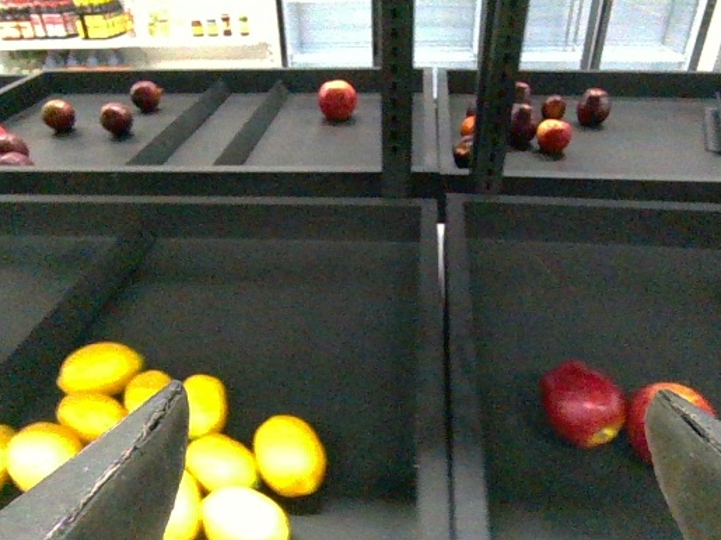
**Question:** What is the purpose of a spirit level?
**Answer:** A spirit level is used to check whether a surface is exactly horizontal or vertical.

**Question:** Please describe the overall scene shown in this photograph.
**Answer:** The photograph shows dark display bins in what appears to be a shop, with yellow fruit at the lower left and red fruit at the lower right. More red and dark fruit lies in the bins further back, and shelves holding bottles and jars are visible behind them. Parts of a gripper appear at the lower left and lower right edges.

**Question:** How far is the raised divider at (434, 402) away from the surface at (357, 442)? (Unit: mm) No need to be exact. Number only.
**Answer:** 107

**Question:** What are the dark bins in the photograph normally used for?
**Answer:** They are normally used for holding and displaying produce.

**Question:** please estimate depth for the raised divider at (434, 402)
(Unit: mm) No need to be exact. Number only.
**Answer:** 536

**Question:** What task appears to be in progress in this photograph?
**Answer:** Picking or sorting fruit

